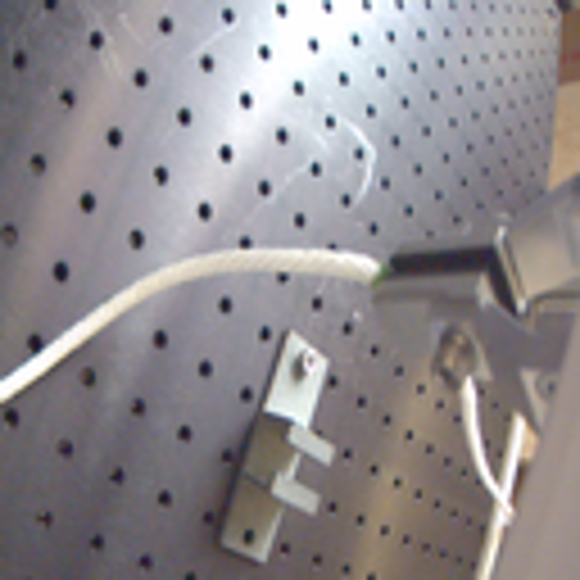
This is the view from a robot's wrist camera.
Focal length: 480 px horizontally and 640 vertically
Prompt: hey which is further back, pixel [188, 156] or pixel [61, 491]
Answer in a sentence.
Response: Pixel [188, 156] is the more distant one.

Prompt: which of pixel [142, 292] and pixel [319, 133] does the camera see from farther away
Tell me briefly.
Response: Looks like pixel [319, 133].

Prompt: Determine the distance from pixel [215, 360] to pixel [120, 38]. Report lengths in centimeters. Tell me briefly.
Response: Roughly 12.1cm in a straight line.

